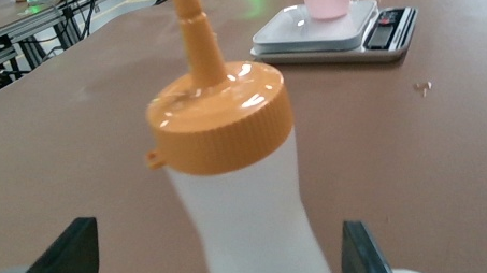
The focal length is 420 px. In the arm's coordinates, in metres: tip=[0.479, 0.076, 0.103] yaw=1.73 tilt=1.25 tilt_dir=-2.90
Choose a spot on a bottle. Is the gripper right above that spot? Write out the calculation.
Bottle: at (248, 205)
Spot straight below the gripper: (223, 228)
Error right in the picture ≈ 0.012 m
Error up in the picture ≈ 0.004 m
Picture right, in the arm's axes = (cos(yaw), sin(yaw)) = (cos(1.73), sin(1.73)) = (-0.159, 0.987)
Picture up, in the arm's axes = (-sin(yaw), cos(yaw)) = (-0.987, -0.159)
Move = error right × picture right + error up × picture up = 0.012 × (-0.159, 0.987) + 0.004 × (-0.987, -0.159) = (-0.006, 0.011) m
Goal = tip + move = (0.479, 0.076) + (-0.006, 0.011) = (0.473, 0.087) m
Length of the move = √((-0.006)² + 0.011²) = 0.013 m
Lined up (within 0.02 m)? 0.013 < 0.02, so yes
